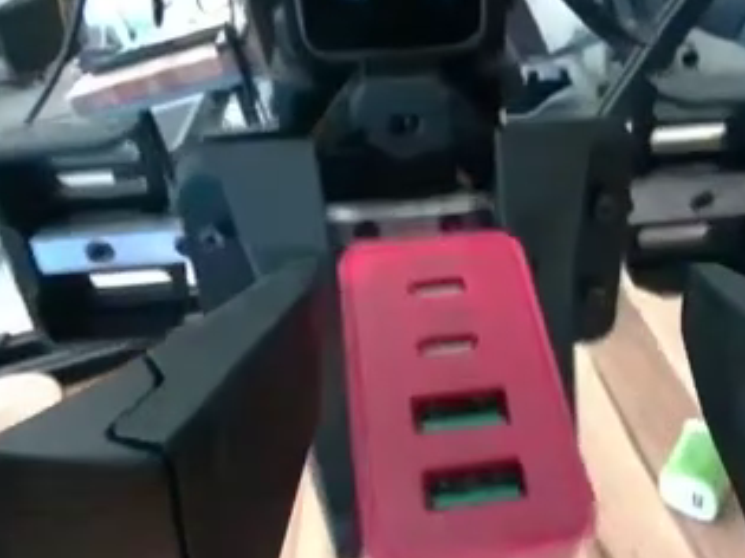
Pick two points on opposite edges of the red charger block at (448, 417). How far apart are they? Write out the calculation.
True span ~ 2.7 cm
Opposite edges: (353, 426), (567, 408)
Span in the image = sqrt((567 - 353)**2 + (426 - 408)**2) = 215 px
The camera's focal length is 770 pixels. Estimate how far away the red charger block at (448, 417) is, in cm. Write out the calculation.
Distance = focal length * true span / span in the image = 770 * 2.7 / 215 = 9.7 cm
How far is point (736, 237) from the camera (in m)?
0.197
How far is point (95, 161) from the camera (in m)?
0.169
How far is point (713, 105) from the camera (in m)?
0.175
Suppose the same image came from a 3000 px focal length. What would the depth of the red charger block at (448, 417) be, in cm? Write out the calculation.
Distance = focal length * true span / span in the image = 3000 * 2.7 / 215 = 37.7 cm
